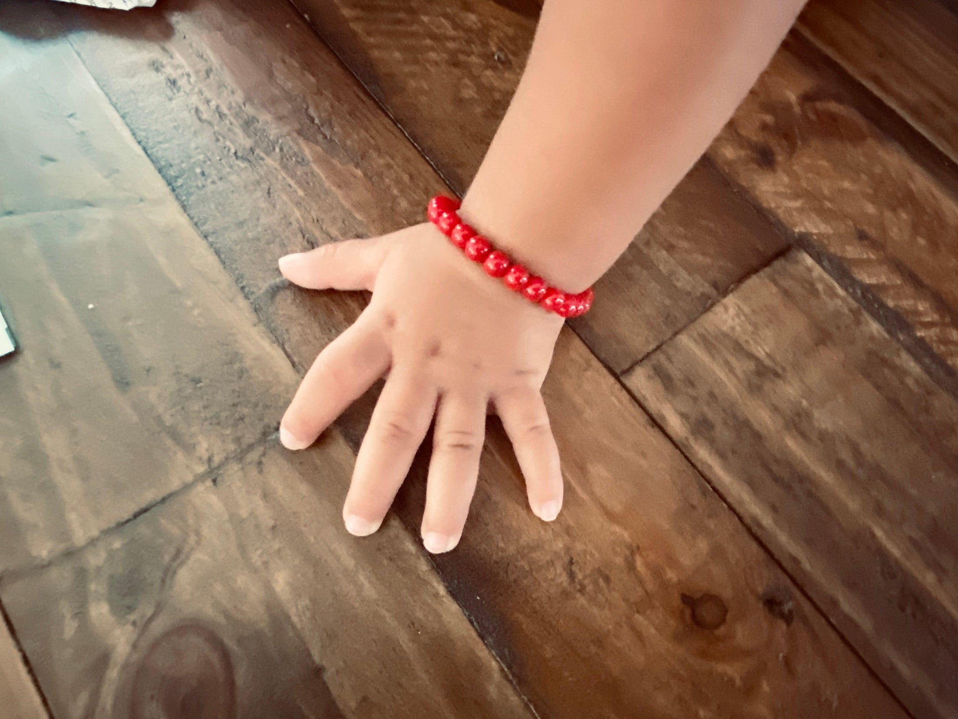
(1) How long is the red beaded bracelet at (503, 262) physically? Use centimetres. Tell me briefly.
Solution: Approximately 4.8 centimeters.
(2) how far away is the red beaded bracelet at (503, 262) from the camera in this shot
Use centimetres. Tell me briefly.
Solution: Somewhere near 21.0 centimeters.
